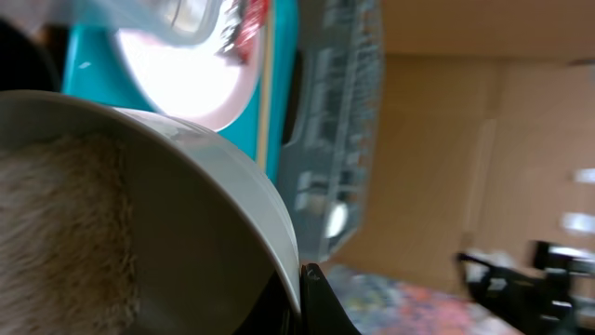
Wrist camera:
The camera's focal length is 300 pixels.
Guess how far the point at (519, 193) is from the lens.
approximately 36.8 in

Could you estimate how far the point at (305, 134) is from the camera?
approximately 18.1 in

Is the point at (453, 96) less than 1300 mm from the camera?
yes

